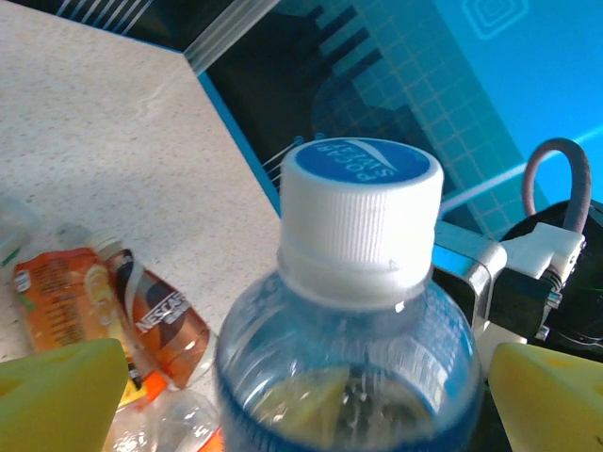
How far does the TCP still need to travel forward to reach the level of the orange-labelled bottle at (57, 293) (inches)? 5.4
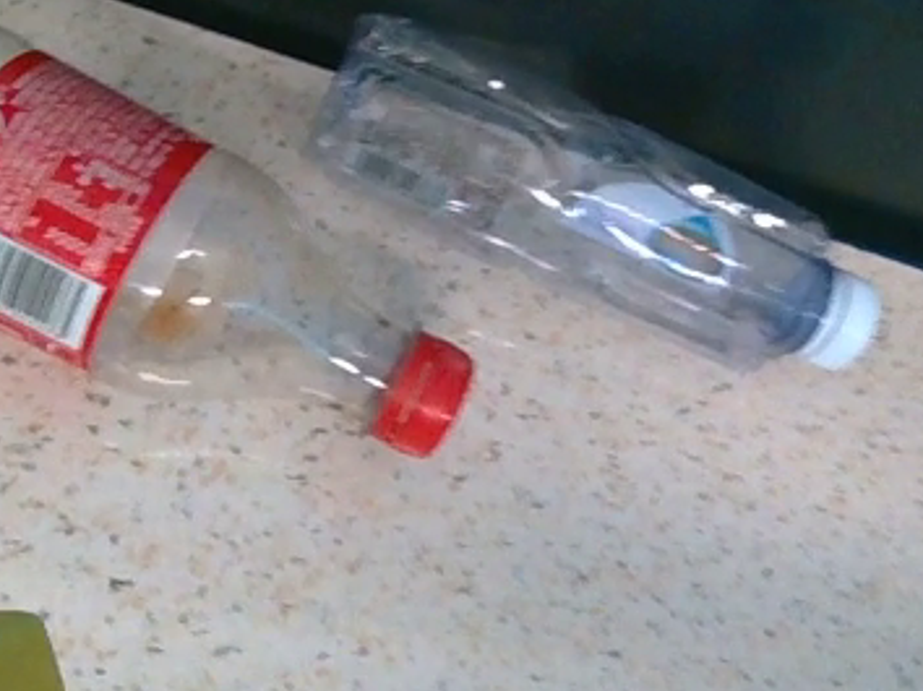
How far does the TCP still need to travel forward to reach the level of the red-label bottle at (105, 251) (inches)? 4.9
